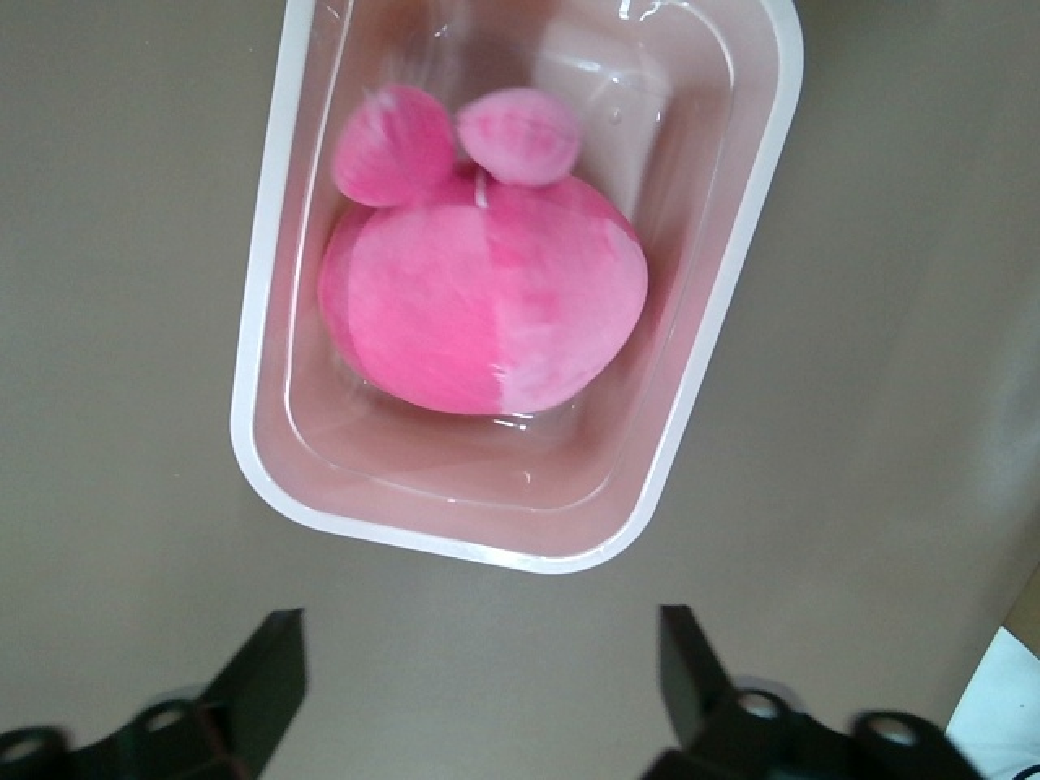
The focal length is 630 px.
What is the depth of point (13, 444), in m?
0.468
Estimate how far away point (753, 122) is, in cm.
31.1
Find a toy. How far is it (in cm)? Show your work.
Position in the image: (481, 285)
Opposite edges: (477, 414), (489, 94)
Apparent span = sqrt((489 - 477)**2 + (414 - 94)**2) = 320 px
Real span ~ 15.4 cm
Distance = focal length * real span / apparent span = 630 * 15.4 / 320 = 30.3 cm
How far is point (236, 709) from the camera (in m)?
0.115
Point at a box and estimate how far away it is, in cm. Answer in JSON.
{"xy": [680, 88], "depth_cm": 39.9}
